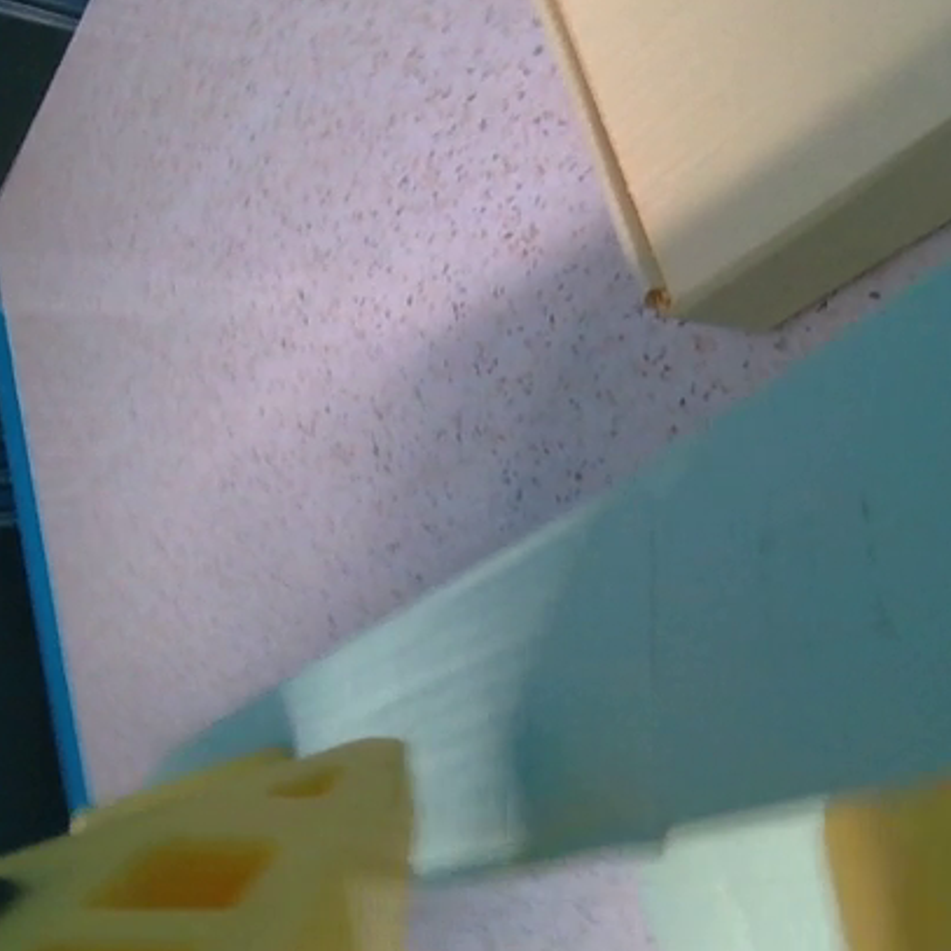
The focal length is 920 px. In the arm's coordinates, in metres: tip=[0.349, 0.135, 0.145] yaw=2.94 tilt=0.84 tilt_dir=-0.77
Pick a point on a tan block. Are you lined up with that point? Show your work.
Tan block: pixel (905, 61)
Spot straight below the gripper: (617, 783)
Offset right in the image ≈ -0.013 m (as if seen from straight overhead; perspective puts the point's pixel right of the landing spot)
Offset up in the image ≈ 0.100 m
Image right, in the arm's axes = (cos(yaw), sin(yaw)) = (cos(2.94), sin(2.94)) = (-0.980, 0.200)
Image up, in the arm's axes = (-sin(yaw), cos(yaw)) = (-0.200, -0.980)
Move = offset right × image right + offset up × image up = -0.013 × (-0.980, 0.200) + 0.100 × (-0.200, -0.980) = (-0.007, -0.101) m
New position = tip + move = (0.349, 0.135) + (-0.007, -0.101) = (0.342, 0.034) m
Length of the move = √((-0.007)² + (-0.101)²) = 0.101 m
Lined up (within 0.02 m)? 0.101 ≥ 0.02, so no
